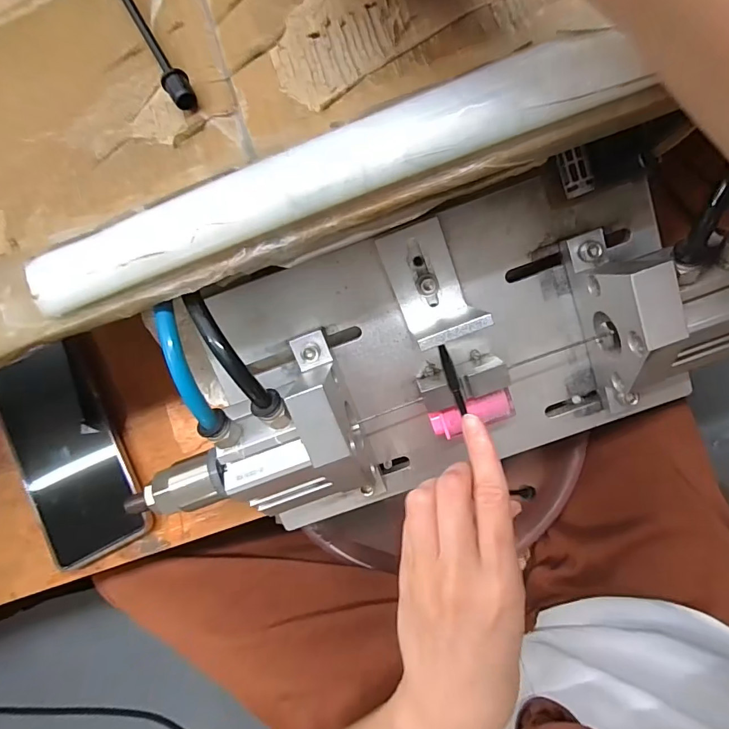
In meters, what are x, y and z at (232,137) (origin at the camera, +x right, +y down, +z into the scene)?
(-0.055, -0.097, 0.191)

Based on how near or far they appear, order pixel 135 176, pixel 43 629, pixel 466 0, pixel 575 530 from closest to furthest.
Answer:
pixel 466 0, pixel 135 176, pixel 575 530, pixel 43 629

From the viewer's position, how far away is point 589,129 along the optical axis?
16.7 cm

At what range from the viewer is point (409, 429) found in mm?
282

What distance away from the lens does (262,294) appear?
10.44 inches

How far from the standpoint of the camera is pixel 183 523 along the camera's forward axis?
1.072ft

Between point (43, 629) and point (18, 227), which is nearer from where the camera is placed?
point (18, 227)

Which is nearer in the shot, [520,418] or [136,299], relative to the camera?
[136,299]

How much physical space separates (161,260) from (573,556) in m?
0.434

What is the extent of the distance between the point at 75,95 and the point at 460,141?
17.2cm

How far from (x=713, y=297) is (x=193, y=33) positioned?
265mm

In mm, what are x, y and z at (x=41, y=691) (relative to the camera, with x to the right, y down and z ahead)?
(-912, 930, 1305)

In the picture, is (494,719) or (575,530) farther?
(575,530)

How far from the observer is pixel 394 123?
0.164 metres

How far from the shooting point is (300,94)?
0.186 metres

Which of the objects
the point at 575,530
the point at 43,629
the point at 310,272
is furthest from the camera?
the point at 43,629

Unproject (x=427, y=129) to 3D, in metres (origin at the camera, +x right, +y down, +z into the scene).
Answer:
(0.024, -0.087, 0.162)

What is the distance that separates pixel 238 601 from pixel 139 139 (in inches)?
14.60

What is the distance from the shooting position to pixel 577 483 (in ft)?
1.465

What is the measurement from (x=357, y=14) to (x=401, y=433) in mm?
215

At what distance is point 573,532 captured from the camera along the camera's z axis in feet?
1.408

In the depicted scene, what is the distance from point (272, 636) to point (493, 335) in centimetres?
32.4

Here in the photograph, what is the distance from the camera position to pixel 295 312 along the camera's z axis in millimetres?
268
